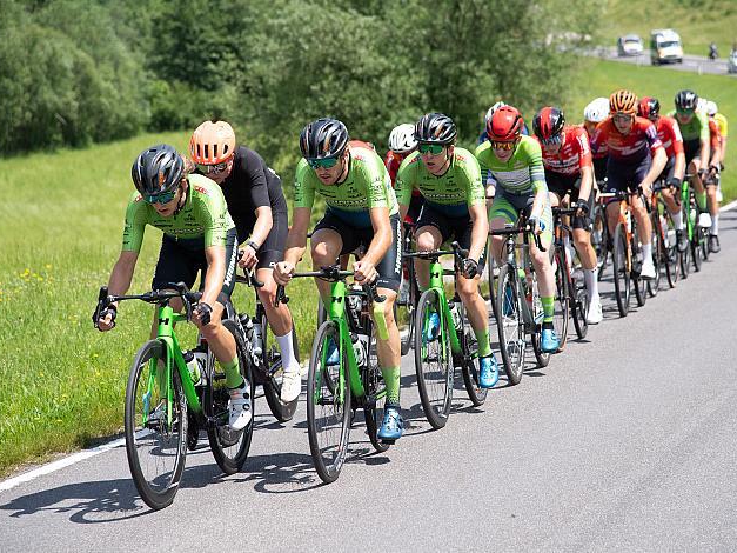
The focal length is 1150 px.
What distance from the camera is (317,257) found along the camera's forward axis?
7971mm

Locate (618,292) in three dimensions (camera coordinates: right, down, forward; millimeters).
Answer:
(2661, 169, 12208)

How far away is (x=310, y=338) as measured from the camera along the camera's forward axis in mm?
10982

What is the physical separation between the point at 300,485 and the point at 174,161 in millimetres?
2017

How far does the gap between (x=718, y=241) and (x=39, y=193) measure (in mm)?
37559

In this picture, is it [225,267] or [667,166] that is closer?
[225,267]

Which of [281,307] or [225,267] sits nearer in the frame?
[225,267]

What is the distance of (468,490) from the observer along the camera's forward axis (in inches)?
256

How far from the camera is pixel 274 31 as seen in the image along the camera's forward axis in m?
36.5

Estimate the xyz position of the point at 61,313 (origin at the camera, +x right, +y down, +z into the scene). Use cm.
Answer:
(-345, 42, 1288)

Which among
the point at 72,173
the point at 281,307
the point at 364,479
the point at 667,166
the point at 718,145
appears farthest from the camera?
the point at 72,173

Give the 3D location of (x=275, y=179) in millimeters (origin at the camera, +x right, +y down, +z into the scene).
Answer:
(-709, -740, 8755)

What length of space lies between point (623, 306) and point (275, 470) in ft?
20.5

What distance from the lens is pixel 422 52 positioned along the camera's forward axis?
35.6m

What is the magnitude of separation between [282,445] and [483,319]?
73.4 inches

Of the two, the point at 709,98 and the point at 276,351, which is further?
the point at 709,98

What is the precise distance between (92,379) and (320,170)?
10.4 ft

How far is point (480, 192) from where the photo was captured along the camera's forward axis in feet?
27.4

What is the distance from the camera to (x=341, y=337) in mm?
6878

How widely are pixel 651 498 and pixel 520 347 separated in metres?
3.49

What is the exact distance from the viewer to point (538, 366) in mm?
9999

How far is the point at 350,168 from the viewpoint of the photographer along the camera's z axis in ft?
24.5

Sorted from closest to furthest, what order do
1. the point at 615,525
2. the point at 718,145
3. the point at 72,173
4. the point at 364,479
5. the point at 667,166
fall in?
1. the point at 615,525
2. the point at 364,479
3. the point at 667,166
4. the point at 718,145
5. the point at 72,173
